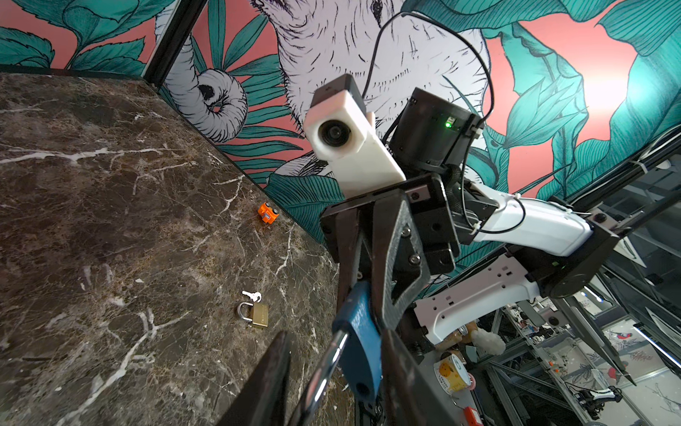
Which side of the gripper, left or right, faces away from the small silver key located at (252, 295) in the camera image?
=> right
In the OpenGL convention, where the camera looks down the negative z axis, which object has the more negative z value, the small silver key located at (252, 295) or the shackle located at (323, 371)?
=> the small silver key
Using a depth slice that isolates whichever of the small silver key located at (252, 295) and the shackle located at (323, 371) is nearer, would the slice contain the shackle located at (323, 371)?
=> yes
